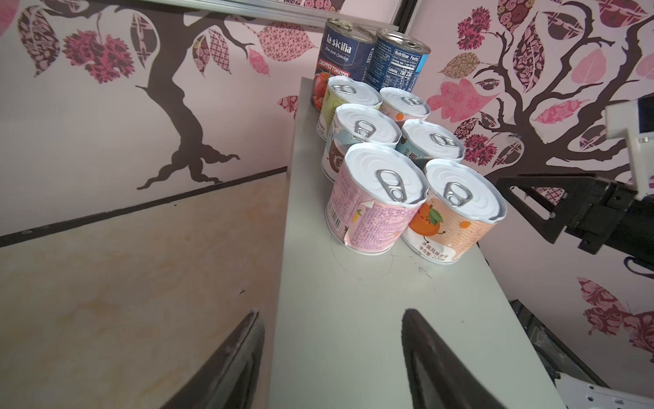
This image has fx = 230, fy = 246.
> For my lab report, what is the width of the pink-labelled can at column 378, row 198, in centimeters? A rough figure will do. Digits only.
7
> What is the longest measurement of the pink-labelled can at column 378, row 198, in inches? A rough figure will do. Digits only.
4
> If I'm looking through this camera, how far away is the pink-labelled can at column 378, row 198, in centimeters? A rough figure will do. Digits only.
16
